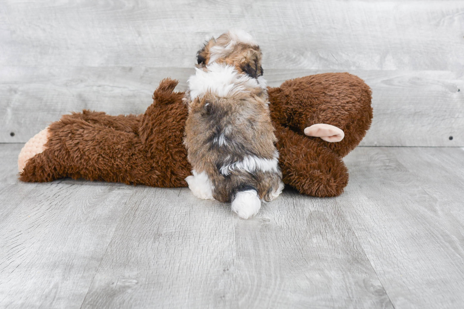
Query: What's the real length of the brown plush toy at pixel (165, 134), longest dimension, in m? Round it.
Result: 0.48m
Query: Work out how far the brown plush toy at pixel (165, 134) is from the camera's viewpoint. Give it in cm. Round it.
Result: 74cm
